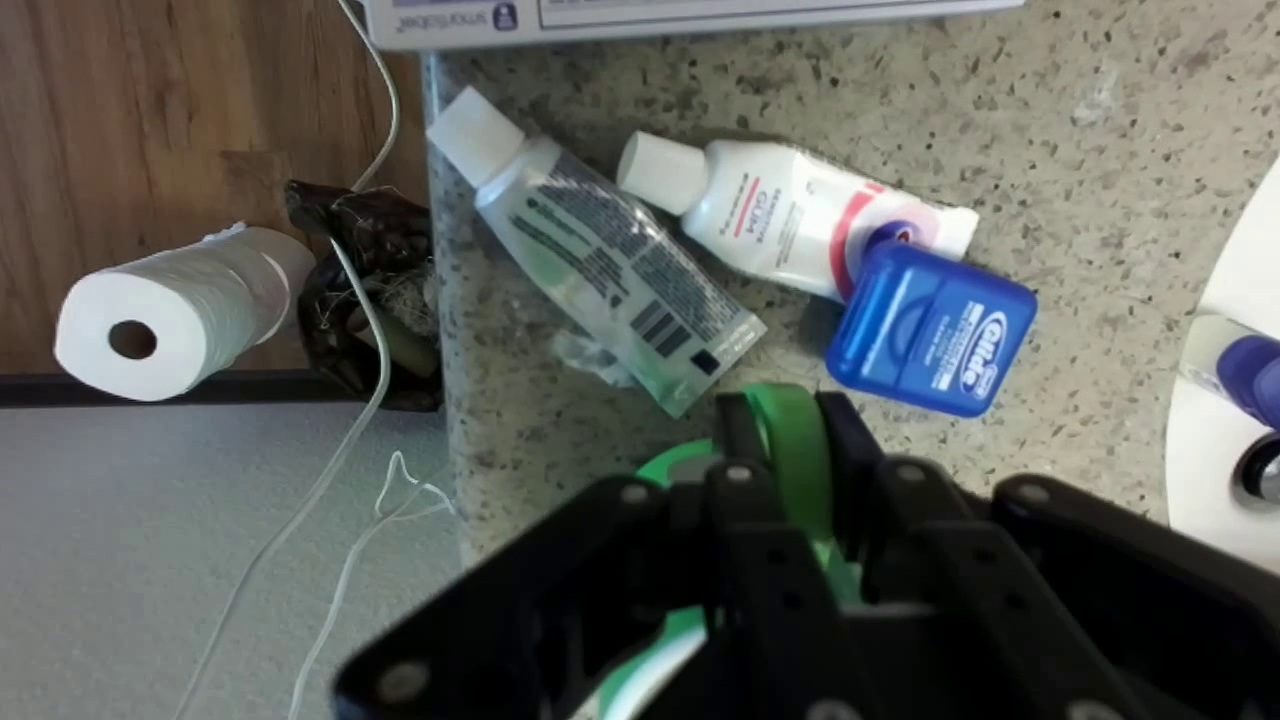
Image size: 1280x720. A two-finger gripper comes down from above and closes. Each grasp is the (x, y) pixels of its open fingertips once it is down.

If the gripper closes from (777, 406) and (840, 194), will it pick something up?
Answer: No

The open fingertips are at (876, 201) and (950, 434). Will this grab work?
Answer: Yes

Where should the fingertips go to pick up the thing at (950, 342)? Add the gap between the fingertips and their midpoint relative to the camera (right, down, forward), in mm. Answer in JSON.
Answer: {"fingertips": [[873, 422], [964, 218]], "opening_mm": 62, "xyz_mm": [77, -11, 208]}

